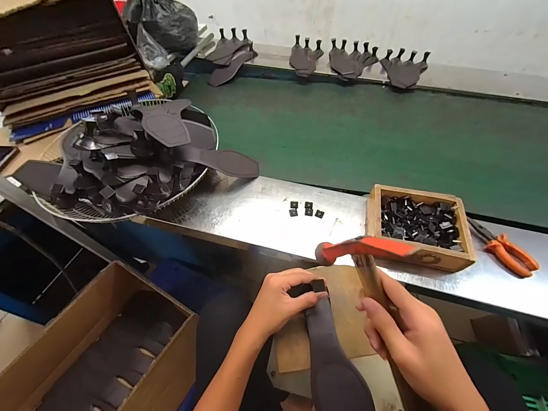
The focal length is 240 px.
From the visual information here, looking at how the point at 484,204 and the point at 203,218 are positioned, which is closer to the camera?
the point at 203,218

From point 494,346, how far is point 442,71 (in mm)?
1214

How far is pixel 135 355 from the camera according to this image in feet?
2.418

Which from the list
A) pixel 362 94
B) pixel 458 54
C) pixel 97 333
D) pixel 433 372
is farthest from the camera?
pixel 458 54

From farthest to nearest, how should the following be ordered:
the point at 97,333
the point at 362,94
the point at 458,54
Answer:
the point at 458,54
the point at 362,94
the point at 97,333

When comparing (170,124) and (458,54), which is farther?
(458,54)

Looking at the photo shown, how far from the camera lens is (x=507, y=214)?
0.650 metres

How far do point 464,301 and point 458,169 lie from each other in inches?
16.14

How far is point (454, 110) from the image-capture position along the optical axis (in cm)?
80.6

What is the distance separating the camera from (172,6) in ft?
3.534

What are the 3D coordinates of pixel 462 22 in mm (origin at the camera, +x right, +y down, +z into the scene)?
(1232, -1194, 1535)

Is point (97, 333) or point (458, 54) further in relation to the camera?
point (458, 54)

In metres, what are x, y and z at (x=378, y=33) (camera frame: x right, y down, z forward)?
(0.764, -1.259, 1.718)

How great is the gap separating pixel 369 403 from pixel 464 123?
0.842 metres

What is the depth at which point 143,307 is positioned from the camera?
793mm

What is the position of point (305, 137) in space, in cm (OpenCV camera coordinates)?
(10.6, -22.5, 78.3)

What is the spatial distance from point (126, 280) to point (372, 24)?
216.6cm

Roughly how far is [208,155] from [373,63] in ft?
3.009

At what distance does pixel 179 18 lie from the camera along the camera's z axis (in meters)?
1.001

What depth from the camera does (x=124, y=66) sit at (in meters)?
0.821

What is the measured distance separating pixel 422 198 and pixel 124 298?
94.4 centimetres

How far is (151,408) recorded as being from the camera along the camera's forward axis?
23.16 inches

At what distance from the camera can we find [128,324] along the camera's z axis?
2.540 ft
